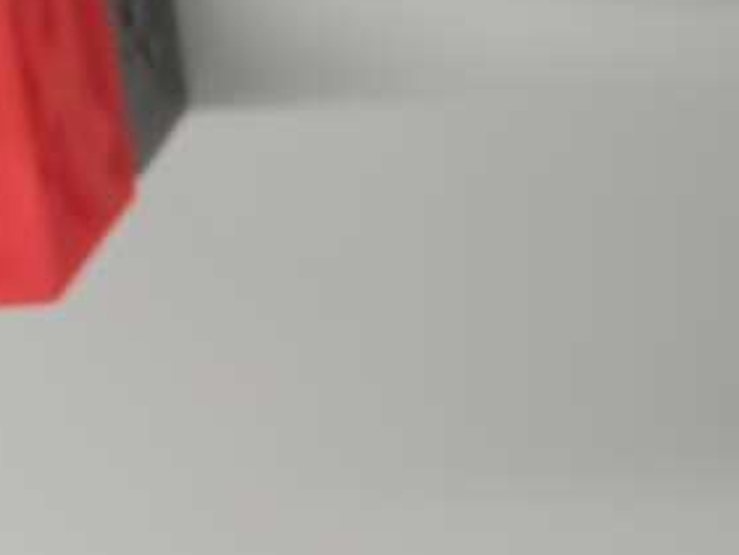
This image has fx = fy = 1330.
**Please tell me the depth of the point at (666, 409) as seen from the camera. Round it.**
33 centimetres

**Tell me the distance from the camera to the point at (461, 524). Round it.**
35 centimetres

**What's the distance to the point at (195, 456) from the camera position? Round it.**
35 centimetres

